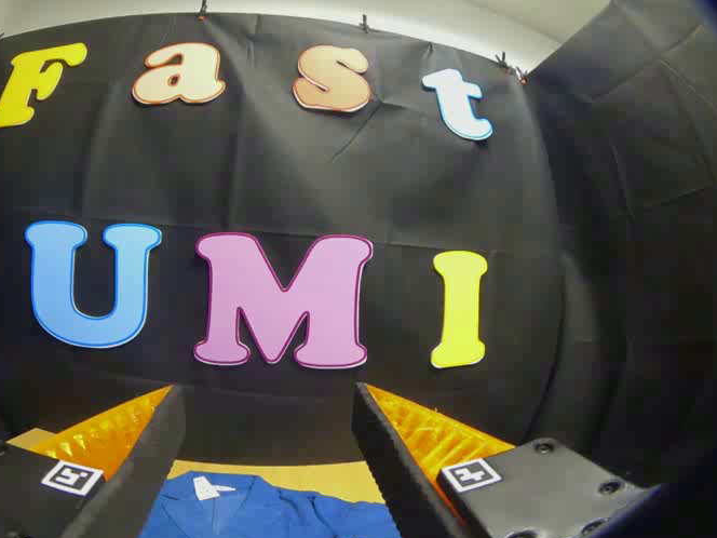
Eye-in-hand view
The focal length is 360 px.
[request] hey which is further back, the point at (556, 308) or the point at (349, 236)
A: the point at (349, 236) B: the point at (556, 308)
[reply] B
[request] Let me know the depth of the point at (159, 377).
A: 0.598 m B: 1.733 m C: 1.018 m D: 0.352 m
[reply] A
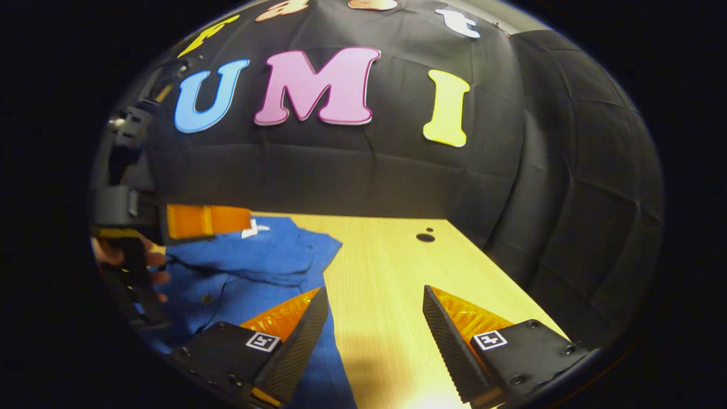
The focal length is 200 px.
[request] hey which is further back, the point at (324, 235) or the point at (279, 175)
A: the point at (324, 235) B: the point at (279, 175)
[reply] B
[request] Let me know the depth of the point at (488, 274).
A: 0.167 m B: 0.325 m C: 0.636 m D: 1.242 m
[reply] B
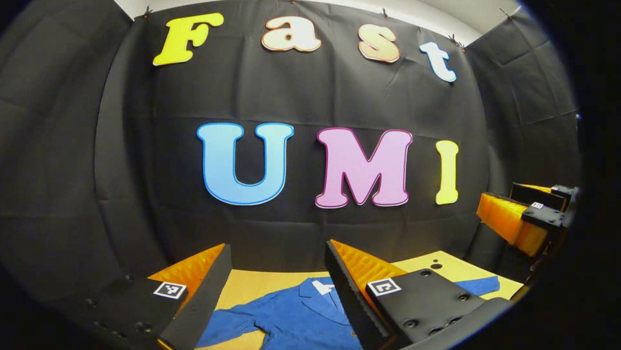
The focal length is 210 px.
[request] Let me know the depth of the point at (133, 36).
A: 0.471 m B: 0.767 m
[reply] A
